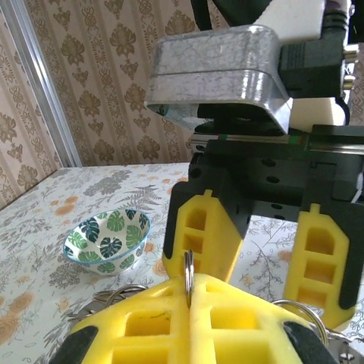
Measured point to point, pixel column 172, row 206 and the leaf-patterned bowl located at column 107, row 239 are 13.4 inches apart.
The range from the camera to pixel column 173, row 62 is 3.7 inches.
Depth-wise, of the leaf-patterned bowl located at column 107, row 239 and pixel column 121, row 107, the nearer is the leaf-patterned bowl located at column 107, row 239.
